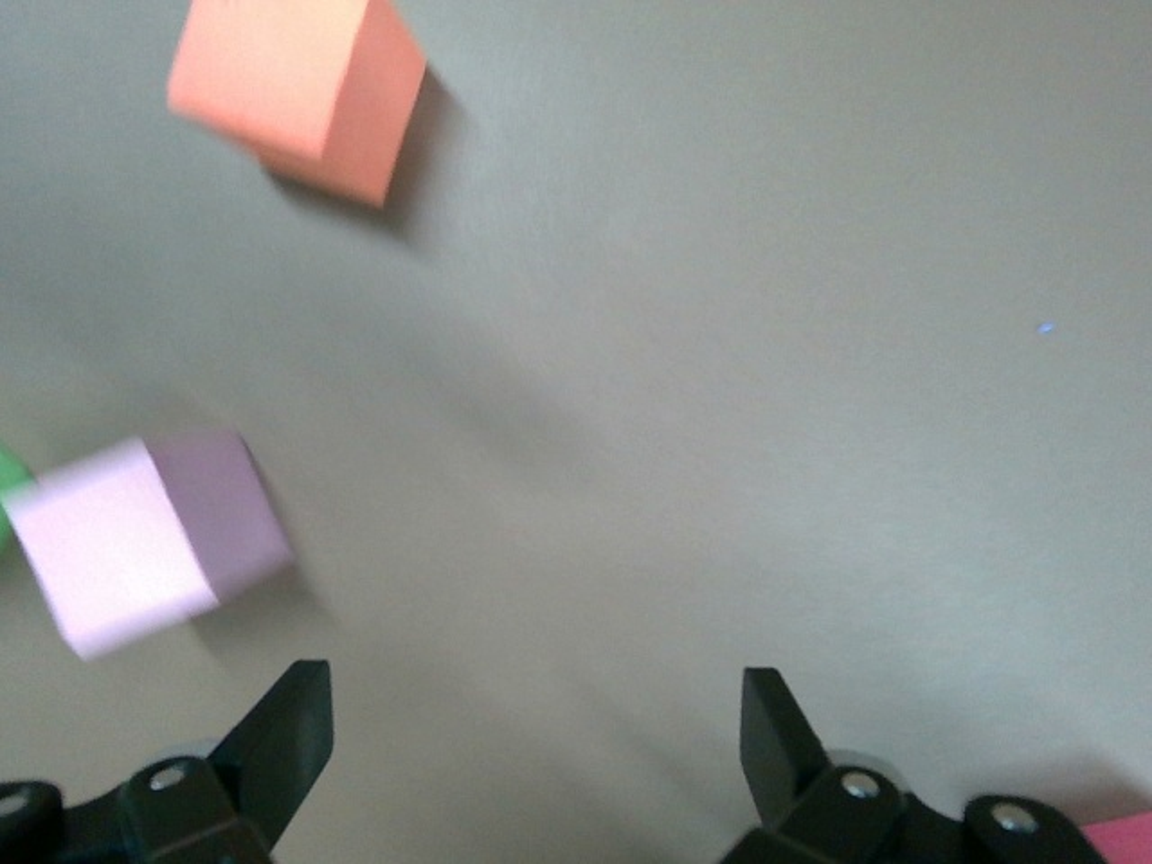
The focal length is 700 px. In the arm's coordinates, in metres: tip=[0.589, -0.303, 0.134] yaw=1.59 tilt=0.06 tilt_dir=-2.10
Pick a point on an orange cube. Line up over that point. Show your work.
Orange cube: pixel (310, 81)
Spot straight below the gripper: (575, 565)
Error right in the picture ≈ -0.083 m
Error up in the picture ≈ 0.182 m
Picture right, in the arm's axes = (cos(yaw), sin(yaw)) = (cos(1.59), sin(1.59)) = (-0.019, 1.000)
Picture up, in the arm's axes = (-sin(yaw), cos(yaw)) = (-1.000, -0.019)
Move = error right × picture right + error up × picture up = -0.083 × (-0.019, 1.000) + 0.182 × (-1.000, -0.019) = (-0.180, -0.086) m
Goal = tip + move = (0.589, -0.303) + (-0.180, -0.086) = (0.409, -0.389) m
Length of the move = √((-0.180)² + (-0.086)²) = 0.199 m
Lined up before the move (within 0.02 m)? 0.199 ≥ 0.02, so no
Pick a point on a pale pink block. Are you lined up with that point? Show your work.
Pale pink block: pixel (141, 535)
Spot straight below the gripper: (575, 565)
Error right in the picture ≈ -0.152 m
Error up in the picture ≈ 0.026 m
Picture right, in the arm's axes = (cos(yaw), sin(yaw)) = (cos(1.59), sin(1.59)) = (-0.019, 1.000)
Picture up, in the arm's axes = (-sin(yaw), cos(yaw)) = (-1.000, -0.019)
Move = error right × picture right + error up × picture up = -0.152 × (-0.019, 1.000) + 0.026 × (-1.000, -0.019) = (-0.023, -0.152) m
Goal = tip + move = (0.589, -0.303) + (-0.023, -0.152) = (0.566, -0.455) m
Length of the move = √((-0.023)² + (-0.152)²) = 0.154 m
Lined up (within 0.02 m)? 0.154 ≥ 0.02, so no
